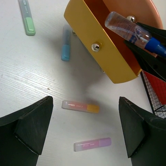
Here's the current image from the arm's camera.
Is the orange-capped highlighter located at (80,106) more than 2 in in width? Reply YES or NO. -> NO.
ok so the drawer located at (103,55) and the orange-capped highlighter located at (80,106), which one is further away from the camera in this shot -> The orange-capped highlighter sits farther back.
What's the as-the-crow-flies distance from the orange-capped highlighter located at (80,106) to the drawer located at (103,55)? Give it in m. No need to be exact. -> Roughly 0.17 m in a straight line.
